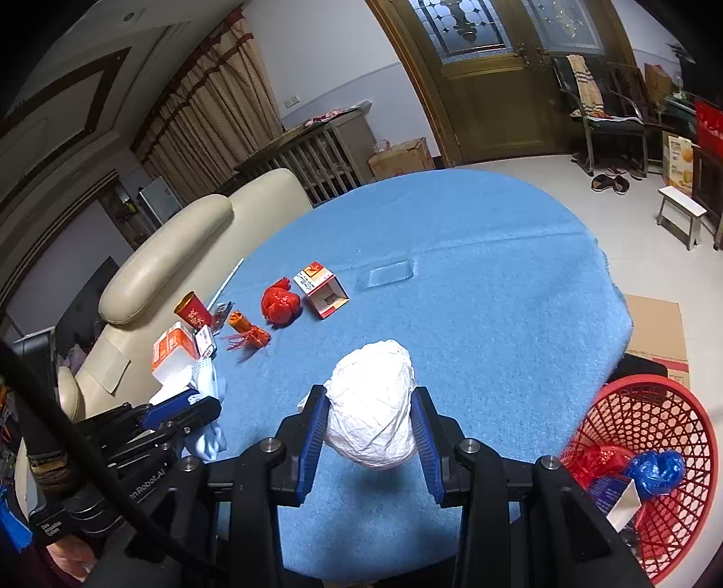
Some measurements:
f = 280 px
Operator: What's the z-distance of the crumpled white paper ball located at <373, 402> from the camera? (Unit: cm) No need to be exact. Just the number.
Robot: 11
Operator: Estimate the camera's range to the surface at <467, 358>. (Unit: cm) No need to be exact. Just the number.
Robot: 25
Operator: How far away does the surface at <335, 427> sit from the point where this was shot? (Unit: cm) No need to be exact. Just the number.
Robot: 11
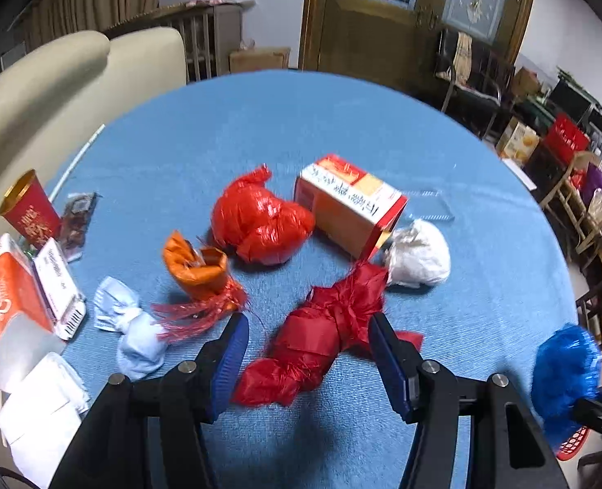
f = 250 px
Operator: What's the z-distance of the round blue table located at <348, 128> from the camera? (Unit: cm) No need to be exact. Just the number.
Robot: 34
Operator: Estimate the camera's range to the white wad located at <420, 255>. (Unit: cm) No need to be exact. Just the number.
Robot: 16
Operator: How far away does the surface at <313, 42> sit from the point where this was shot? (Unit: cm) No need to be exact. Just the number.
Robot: 178
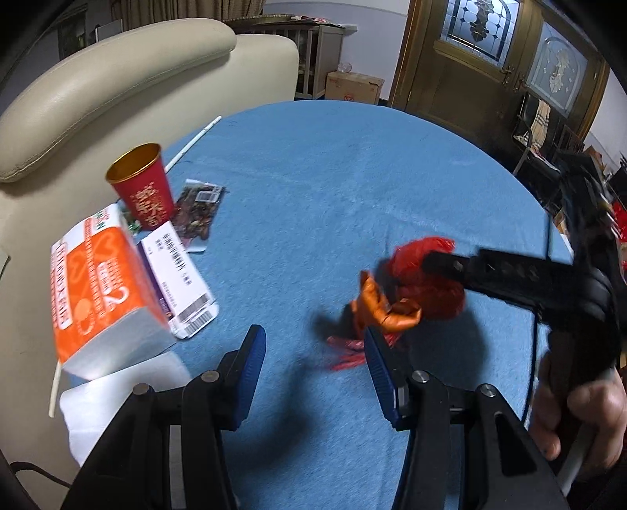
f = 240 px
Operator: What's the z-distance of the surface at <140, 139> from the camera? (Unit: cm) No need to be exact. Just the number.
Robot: 27
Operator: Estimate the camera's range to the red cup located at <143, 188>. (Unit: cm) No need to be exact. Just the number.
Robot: 18
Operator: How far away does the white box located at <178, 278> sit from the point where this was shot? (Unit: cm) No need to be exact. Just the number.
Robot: 18
